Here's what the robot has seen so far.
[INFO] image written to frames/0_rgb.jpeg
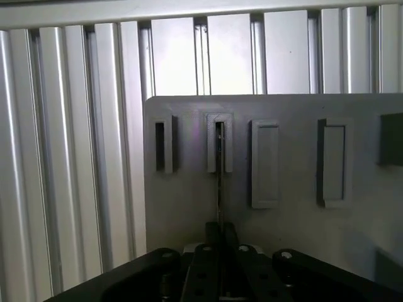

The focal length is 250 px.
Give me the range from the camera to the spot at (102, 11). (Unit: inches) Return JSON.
{"answer_in": 6.8}
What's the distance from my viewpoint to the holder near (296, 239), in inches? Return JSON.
{"answer_in": 6.8}
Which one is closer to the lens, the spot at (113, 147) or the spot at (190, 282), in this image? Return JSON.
{"answer": "spot at (190, 282)"}
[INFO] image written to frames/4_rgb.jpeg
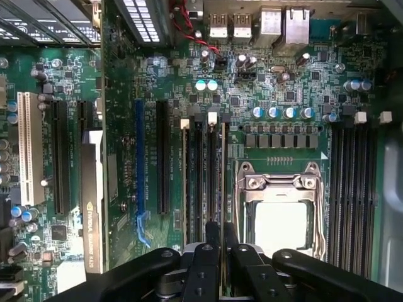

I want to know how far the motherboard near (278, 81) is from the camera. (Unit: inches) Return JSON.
{"answer_in": 7.9}
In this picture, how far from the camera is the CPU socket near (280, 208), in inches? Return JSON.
{"answer_in": 7.9}
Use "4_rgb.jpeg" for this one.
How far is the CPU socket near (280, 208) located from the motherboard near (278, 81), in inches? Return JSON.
{"answer_in": 4.0}
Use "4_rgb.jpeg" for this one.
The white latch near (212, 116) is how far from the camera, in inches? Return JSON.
{"answer_in": 7.2}
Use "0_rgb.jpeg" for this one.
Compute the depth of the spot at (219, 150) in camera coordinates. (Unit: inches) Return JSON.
{"answer_in": 6.6}
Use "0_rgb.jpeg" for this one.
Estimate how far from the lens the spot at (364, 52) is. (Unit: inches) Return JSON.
{"answer_in": 6.7}
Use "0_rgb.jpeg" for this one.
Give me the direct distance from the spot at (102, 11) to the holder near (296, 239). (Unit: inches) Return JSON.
{"answer_in": 8.3}
